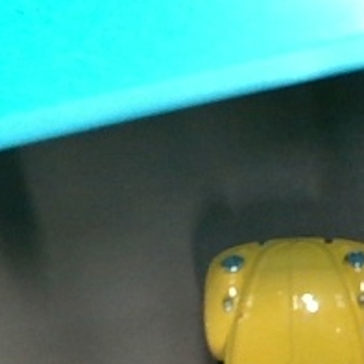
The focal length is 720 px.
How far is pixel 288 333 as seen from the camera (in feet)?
0.560

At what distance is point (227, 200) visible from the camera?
198mm

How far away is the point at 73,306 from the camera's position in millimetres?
207

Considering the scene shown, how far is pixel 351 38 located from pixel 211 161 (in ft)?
0.164

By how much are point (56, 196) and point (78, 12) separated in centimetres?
5.0

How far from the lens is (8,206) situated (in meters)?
0.209

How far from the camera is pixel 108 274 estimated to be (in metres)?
0.205

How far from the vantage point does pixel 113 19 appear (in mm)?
200

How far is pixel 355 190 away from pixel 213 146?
0.133ft

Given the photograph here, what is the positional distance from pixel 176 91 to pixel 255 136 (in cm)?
4.6

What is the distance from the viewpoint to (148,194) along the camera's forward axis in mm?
201

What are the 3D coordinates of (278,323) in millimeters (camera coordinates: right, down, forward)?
(23, 35, 172)

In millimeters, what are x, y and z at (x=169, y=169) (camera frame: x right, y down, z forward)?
(-3, -3, 200)

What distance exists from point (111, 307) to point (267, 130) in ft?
0.217

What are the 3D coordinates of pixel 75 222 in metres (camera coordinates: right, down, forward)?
(-0.029, 0.012, 0.206)

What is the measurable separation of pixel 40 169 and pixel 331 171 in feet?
0.263

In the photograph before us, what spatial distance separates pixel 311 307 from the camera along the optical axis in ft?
0.560

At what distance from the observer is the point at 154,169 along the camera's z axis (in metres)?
0.201
